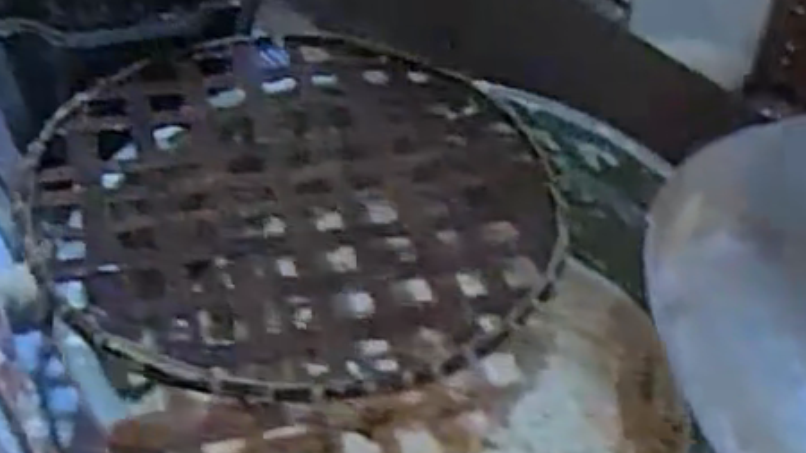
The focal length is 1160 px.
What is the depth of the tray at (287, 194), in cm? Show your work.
Endpoints: (14, 215), (561, 215)
Actual span ≈ 34.4 cm
Apparent span = 561 − 14 = 547 px
Depth = focal length × actual span ÷ apparent span = 1160 × 34.4 ÷ 547 = 73.0 cm
